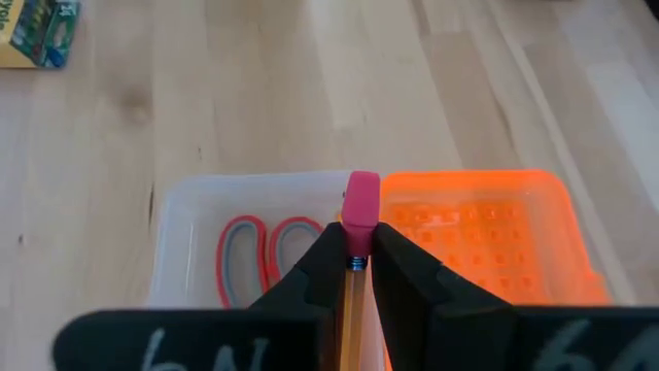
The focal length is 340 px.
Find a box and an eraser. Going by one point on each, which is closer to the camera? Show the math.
Box: pixel (37, 21), depth ≈ 27.7 cm
Eraser: pixel (360, 211), depth ≈ 10.1 cm
Depths: 10.1 < 27.7
Closer to the camera: eraser
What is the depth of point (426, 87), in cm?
29.0
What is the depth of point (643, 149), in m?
0.276
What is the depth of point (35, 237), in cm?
23.6
